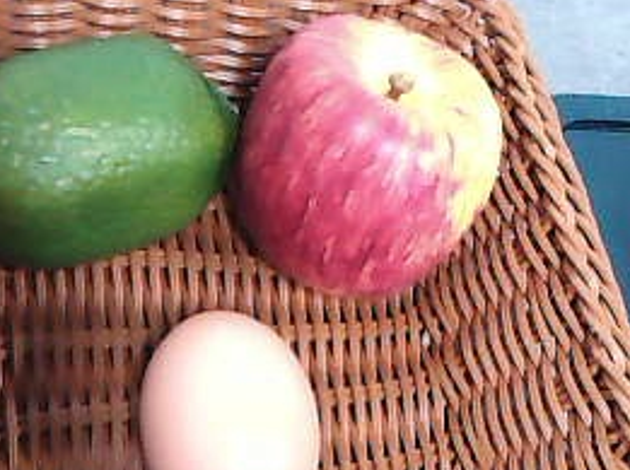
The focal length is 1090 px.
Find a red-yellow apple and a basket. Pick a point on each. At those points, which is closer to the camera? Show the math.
Red-yellow apple: at (370, 148), depth ≈ 27.5 cm
Basket: at (488, 408), depth ≈ 31.6 cm
Compare the depths: 27.5 < 31.6
Closer: red-yellow apple
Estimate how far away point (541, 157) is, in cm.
31.8
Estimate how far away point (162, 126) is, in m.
0.276
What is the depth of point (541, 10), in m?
0.445
